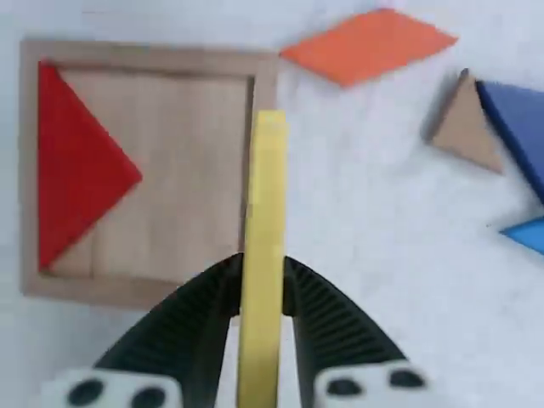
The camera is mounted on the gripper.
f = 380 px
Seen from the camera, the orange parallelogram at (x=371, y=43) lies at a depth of 6.5 in.
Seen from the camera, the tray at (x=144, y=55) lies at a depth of 6.7 in.
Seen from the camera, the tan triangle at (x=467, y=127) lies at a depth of 6.5 in.
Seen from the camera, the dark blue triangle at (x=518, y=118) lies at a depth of 6.4 in.
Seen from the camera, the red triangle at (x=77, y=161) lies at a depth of 7.0 in.
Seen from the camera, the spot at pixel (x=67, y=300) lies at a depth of 7.8 in.
